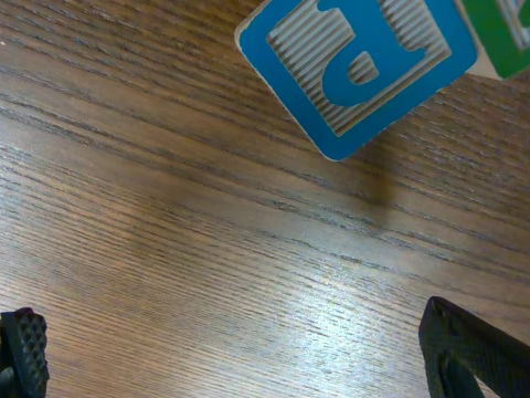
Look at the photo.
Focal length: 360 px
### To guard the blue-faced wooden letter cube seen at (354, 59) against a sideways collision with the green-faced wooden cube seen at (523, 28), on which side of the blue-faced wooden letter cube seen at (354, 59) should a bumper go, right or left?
right

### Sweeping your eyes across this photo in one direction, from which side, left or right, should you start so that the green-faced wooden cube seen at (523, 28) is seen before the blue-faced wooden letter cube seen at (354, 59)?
right

